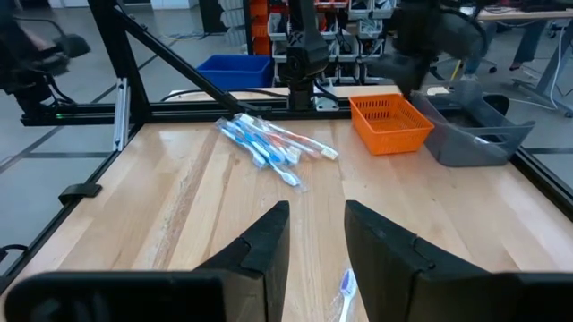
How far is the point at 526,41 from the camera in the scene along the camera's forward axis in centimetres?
265.6

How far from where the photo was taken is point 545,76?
244.7 cm

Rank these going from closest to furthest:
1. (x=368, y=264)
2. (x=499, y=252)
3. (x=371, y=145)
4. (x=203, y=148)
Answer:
(x=368, y=264) < (x=499, y=252) < (x=371, y=145) < (x=203, y=148)

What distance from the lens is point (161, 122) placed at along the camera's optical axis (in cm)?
65.5

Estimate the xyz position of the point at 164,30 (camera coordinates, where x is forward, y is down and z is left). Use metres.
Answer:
(4.225, -1.934, 1.820)

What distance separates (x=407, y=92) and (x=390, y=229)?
0.442m

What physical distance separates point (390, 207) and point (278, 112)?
32.9cm

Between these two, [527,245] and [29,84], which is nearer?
[527,245]

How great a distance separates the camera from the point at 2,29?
527mm

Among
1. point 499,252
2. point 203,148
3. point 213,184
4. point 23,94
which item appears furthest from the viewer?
point 23,94

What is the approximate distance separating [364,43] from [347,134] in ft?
5.903

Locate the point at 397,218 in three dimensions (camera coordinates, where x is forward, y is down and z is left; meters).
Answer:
(0.405, 0.080, -0.155)

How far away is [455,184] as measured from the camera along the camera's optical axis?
458mm

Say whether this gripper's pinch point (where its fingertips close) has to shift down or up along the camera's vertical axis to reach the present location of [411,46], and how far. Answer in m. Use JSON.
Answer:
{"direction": "up", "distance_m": 0.185}

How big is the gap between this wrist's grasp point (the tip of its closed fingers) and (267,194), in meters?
0.349

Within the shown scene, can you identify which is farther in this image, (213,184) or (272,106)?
(272,106)

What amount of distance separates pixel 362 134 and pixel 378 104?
0.104 m

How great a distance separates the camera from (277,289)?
2.89 inches

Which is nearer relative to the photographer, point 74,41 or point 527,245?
point 527,245

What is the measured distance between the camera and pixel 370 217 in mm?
87

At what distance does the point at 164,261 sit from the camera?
359 millimetres

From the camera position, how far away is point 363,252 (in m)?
0.085

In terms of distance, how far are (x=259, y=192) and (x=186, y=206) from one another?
0.112 metres

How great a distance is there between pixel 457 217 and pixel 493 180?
12.5 centimetres

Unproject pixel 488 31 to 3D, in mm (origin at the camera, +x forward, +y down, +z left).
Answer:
(2448, -1117, -1718)

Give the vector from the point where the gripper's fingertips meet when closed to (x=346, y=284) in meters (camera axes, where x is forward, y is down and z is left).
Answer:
(0.217, 0.121, -0.055)

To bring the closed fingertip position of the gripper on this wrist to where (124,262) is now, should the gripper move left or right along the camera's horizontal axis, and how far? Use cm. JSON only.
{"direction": "left", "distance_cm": 21.5}
